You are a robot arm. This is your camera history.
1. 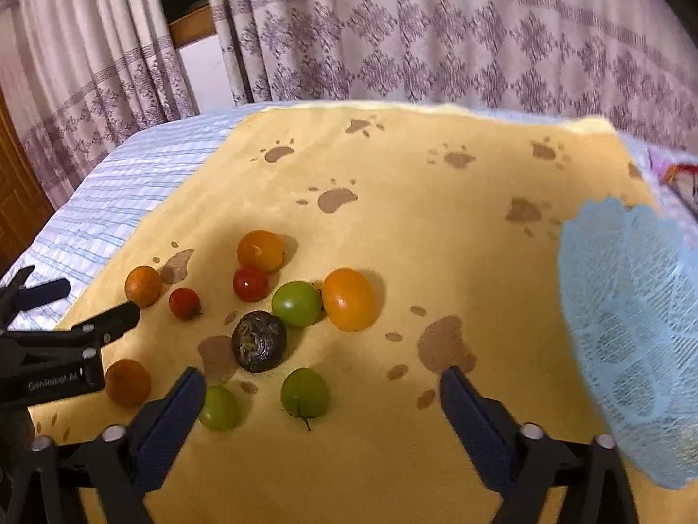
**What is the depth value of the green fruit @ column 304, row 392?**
159 millimetres

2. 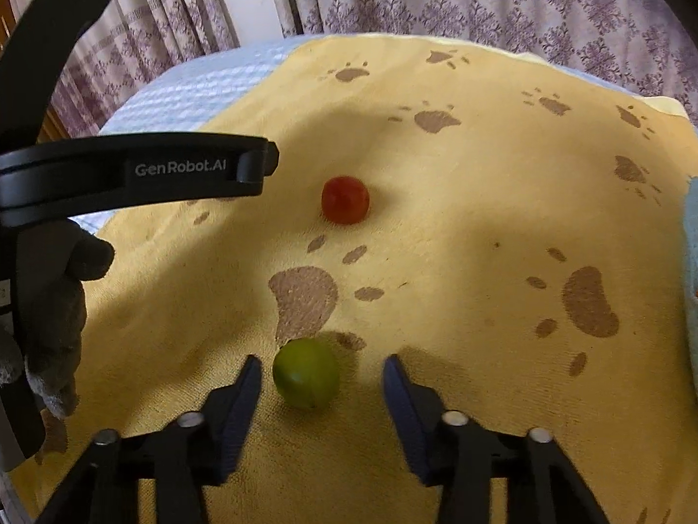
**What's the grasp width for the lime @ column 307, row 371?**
27 millimetres

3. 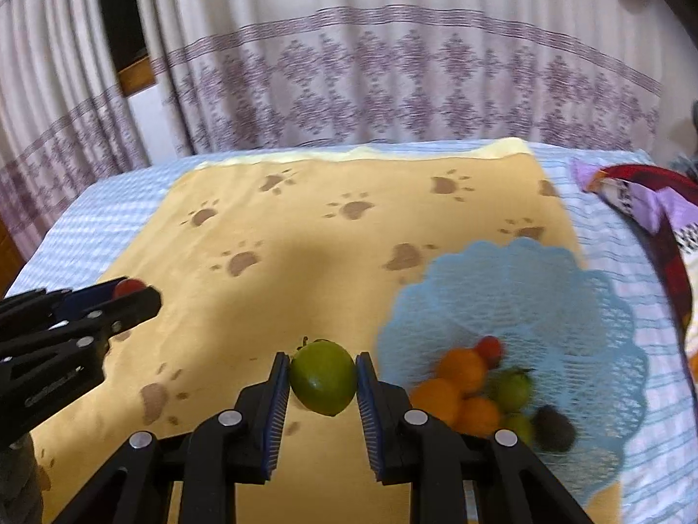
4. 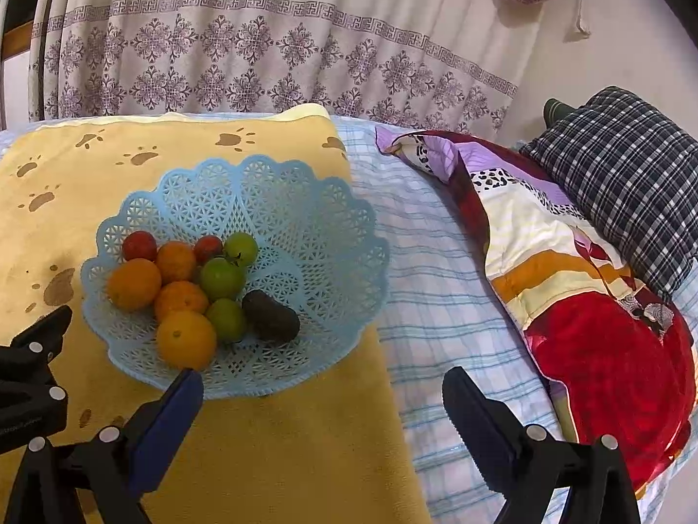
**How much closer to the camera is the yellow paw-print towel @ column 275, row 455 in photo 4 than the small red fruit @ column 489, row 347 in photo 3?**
50 millimetres

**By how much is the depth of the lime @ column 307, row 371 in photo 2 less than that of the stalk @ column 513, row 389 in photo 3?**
49 millimetres

